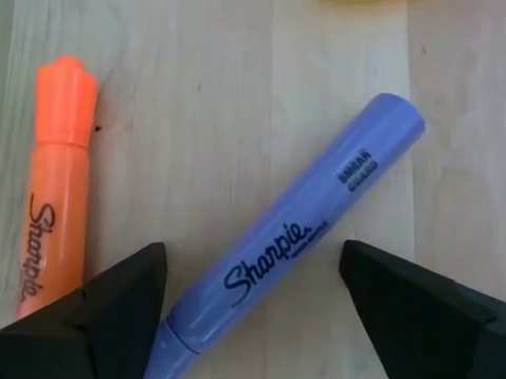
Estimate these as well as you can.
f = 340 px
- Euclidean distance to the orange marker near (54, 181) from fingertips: 6.2 cm
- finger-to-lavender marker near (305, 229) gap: 2.5 cm
